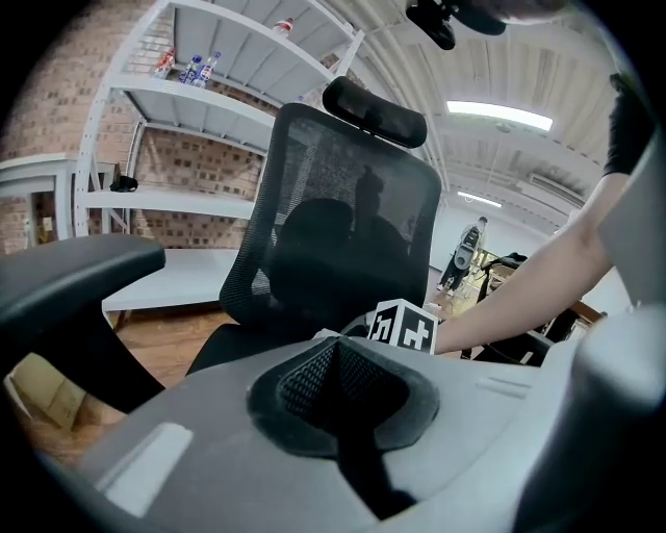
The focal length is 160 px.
**In this picture, how far from the camera is the surface at (209, 223)? Measure in centimetres. Answer in JSON.**
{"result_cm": 100.5}

**In this picture, how far from the camera is the surface at (190, 242)? Measure in centimetres. Answer in JSON.**
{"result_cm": 94.8}

**In this picture, how far from the camera is the surface at (401, 210)? Measure in centimetres. Answer in JSON.**
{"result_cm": 37.6}

**In this picture, how far from the camera is the surface at (255, 154)? Measure in centimetres. Answer in JSON.**
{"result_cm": 101.2}

**In this picture, how far from the camera is the surface at (357, 235)? Measure in centimetres. Answer in JSON.**
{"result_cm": 33.6}

**In this picture, how far from the camera is the surface at (292, 257)? Measure in centimetres. Answer in JSON.**
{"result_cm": 29.2}

**Report the depth value at the surface at (291, 306). Measure in centimetres. Answer in JSON.**
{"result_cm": 30.3}

**I'd like to know the distance between the surface at (255, 154) and the surface at (401, 210). Measure in centimetres. Answer in JSON.**
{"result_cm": 123.4}

